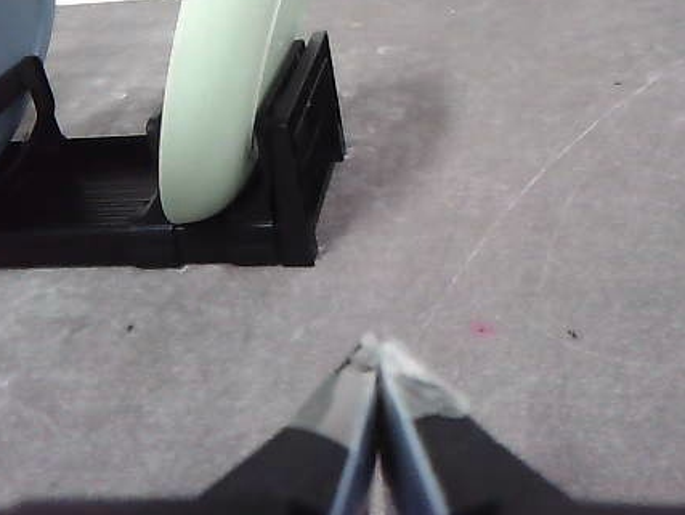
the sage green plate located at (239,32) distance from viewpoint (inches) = 10.6
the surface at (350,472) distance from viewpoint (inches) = 3.7
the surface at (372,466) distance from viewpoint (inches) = 4.8
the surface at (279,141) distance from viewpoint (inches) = 12.6
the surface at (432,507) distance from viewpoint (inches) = 3.3
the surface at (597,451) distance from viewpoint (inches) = 9.8
